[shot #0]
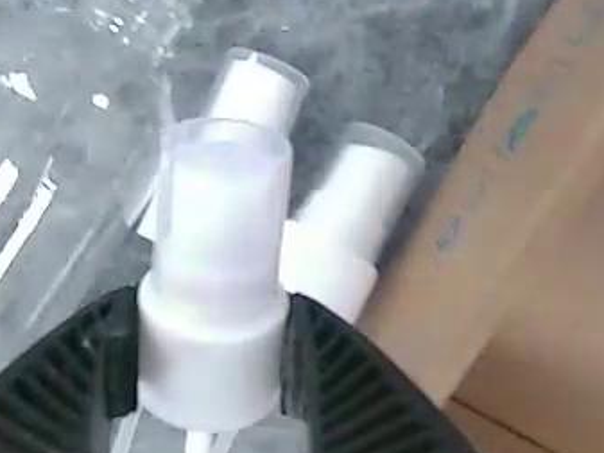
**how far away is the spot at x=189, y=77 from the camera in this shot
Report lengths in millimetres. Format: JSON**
{"result_mm": 170}

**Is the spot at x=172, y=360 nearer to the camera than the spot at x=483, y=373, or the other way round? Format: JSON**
{"result": "spot at x=172, y=360"}

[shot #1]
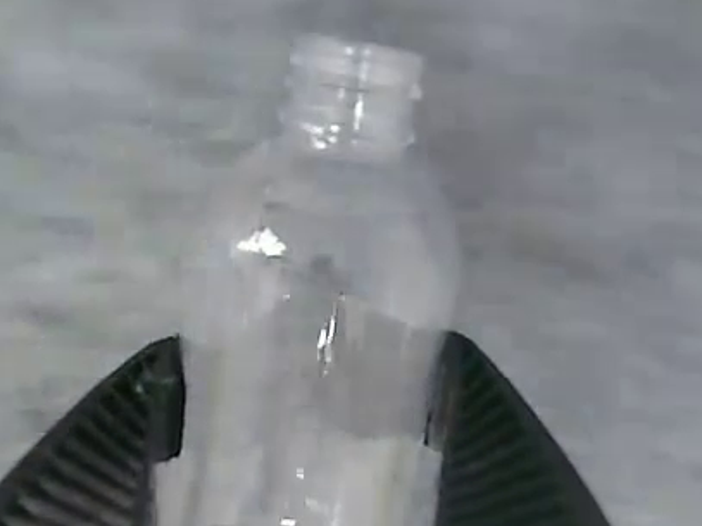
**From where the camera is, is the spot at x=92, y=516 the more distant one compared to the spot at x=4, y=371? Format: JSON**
{"result": false}

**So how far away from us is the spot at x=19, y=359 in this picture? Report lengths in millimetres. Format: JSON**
{"result_mm": 150}

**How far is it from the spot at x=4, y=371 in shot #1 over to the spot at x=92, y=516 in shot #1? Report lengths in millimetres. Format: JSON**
{"result_mm": 70}

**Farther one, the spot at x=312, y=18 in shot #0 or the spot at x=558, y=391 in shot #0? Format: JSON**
{"result": "spot at x=558, y=391 in shot #0"}

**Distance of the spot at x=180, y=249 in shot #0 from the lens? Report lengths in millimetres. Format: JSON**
{"result_mm": 119}

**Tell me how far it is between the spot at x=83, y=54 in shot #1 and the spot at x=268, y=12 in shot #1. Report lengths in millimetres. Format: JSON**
{"result_mm": 33}

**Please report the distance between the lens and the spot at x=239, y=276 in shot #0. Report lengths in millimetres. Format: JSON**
{"result_mm": 120}

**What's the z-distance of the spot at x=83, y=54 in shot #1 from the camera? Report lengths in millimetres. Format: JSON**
{"result_mm": 132}

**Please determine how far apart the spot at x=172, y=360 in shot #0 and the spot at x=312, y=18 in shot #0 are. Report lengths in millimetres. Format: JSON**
{"result_mm": 80}

